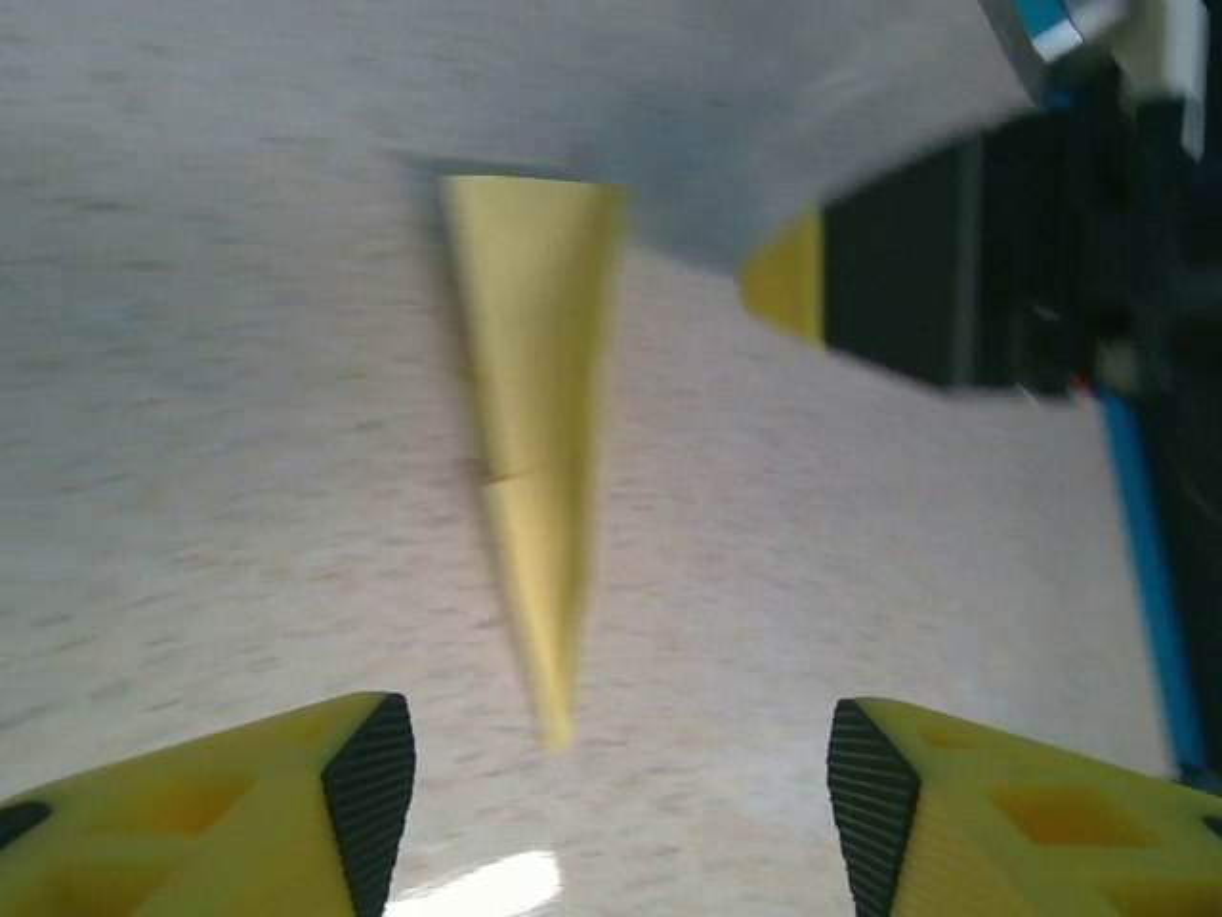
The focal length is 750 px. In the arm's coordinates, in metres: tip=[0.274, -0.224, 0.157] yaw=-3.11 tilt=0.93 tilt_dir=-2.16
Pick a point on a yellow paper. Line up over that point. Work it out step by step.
Yellow paper: at (531, 239)
Spot straight below the gripper: (297, 676)
Gap right in the picture ≈ 0.059 m
Gap up in the picture ≈ 0.146 m
Picture right, in the arm's axes = (cos(yaw), sin(yaw)) = (cos(-3.11), sin(-3.11)) = (-1.000, -0.032)
Picture up, in the arm's axes = (-sin(yaw), cos(yaw)) = (0.032, -1.000)
Move = gap right · picture right + gap up · picture up = 0.059 · (-1.000, -0.032) + 0.146 · (0.032, -1.000) = (-0.054, -0.148) m
Target = tip + move = (0.274, -0.224) + (-0.054, -0.148) = (0.220, -0.372) m
Distance to move = √((-0.054)² + (-0.148)²) = 0.158 m
Lined up before moving (within 0.02 m)? 0.158 ≥ 0.02, so no
